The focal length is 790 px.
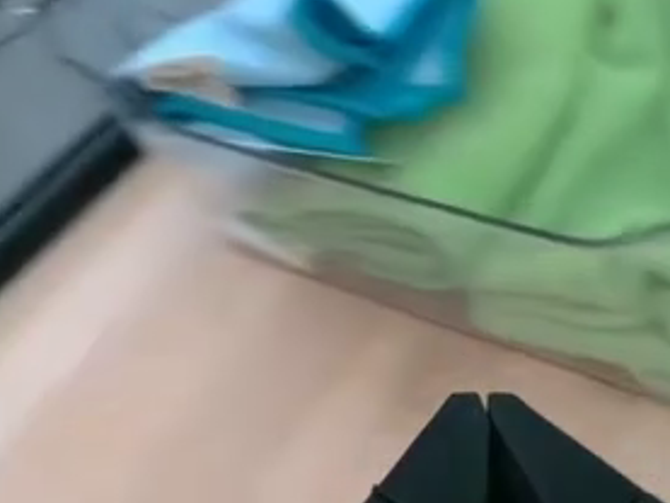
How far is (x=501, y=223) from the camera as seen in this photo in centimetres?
24.5

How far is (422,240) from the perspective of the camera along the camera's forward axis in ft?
0.822

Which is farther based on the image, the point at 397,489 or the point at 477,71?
the point at 477,71

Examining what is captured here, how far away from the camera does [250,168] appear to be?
0.907 ft

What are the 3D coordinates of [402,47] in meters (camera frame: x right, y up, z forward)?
(0.022, 0.066, 0.255)

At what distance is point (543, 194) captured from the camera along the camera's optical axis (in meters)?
0.253

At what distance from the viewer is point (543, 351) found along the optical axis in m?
0.260

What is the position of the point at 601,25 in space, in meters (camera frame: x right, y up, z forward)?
(0.096, 0.081, 0.277)

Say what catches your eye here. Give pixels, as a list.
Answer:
- clear bin (603, 243)

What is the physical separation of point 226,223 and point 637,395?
18.1cm

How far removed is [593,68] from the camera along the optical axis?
0.270m

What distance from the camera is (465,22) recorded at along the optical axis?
0.272 metres

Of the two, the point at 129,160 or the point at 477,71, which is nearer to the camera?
the point at 477,71

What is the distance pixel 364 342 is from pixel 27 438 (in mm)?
135

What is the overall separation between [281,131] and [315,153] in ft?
0.044

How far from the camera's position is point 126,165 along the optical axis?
382mm

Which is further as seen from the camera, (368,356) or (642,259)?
(368,356)

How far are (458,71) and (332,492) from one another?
0.483 ft
